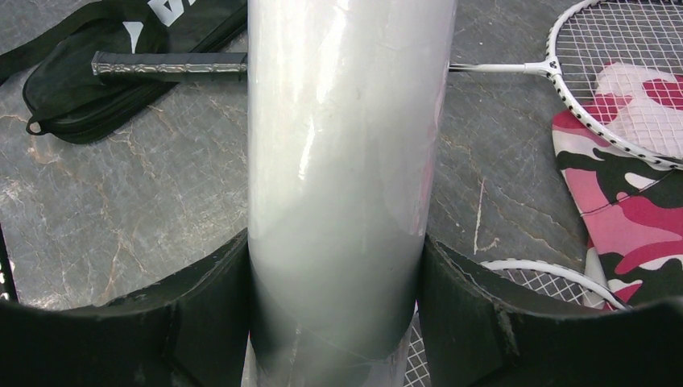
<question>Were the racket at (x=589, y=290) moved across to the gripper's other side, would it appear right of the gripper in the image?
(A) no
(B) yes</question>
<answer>(A) no</answer>
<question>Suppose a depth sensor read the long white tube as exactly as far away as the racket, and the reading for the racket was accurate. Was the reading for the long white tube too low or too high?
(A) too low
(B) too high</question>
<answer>(B) too high</answer>
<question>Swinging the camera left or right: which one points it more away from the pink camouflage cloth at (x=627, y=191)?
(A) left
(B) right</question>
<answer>(A) left</answer>
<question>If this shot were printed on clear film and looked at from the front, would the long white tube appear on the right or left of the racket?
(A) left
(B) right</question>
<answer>(A) left</answer>
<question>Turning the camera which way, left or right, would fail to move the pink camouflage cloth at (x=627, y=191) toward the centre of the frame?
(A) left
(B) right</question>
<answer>(A) left</answer>
